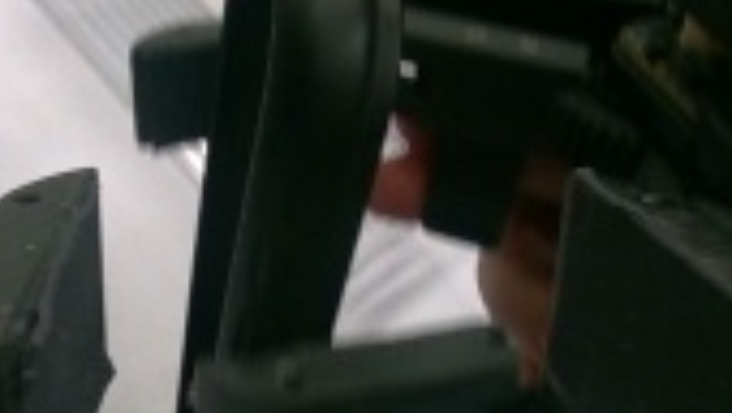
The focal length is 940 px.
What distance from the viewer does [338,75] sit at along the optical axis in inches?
4.11

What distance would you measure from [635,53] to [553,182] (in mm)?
36

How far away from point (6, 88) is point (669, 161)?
235mm

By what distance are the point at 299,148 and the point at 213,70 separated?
0.296ft

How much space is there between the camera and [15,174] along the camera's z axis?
29.3 centimetres

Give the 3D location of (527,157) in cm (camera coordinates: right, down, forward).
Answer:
(3.1, -1.0, 19.5)

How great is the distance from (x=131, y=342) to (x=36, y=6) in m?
0.15

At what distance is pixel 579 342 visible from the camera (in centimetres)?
10.4

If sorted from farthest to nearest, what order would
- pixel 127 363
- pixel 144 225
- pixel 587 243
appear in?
pixel 144 225 → pixel 127 363 → pixel 587 243

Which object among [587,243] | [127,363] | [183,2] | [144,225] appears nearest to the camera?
[587,243]

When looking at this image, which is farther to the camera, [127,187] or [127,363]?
[127,187]

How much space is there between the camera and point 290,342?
118mm

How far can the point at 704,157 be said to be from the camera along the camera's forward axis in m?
0.16

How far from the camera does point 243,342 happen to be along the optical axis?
0.394ft

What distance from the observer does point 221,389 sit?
111 millimetres

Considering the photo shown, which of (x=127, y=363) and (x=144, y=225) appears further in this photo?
(x=144, y=225)

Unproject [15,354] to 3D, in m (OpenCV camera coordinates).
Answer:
(-0.028, 0.012, 0.070)

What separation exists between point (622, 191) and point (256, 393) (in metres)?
0.05

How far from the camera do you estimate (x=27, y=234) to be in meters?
0.09

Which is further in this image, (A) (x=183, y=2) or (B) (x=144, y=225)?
(A) (x=183, y=2)

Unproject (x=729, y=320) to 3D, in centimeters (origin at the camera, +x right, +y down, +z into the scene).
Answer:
(2.9, 0.9, 8.0)

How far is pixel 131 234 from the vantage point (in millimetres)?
310

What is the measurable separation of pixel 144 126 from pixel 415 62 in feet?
0.19
